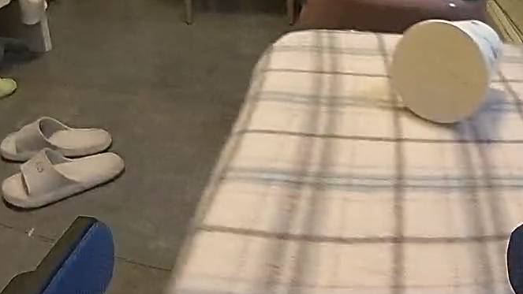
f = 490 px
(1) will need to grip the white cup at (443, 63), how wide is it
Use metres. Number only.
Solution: 0.070
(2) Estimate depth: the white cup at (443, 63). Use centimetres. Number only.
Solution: 31.7
